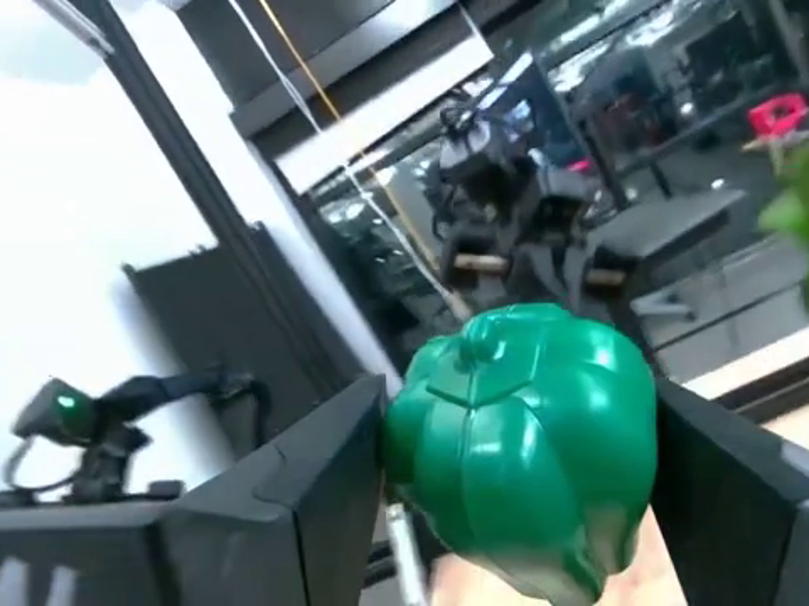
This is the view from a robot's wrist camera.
1. how far to the dark green toy pepper from the fingertips
2.8 cm.
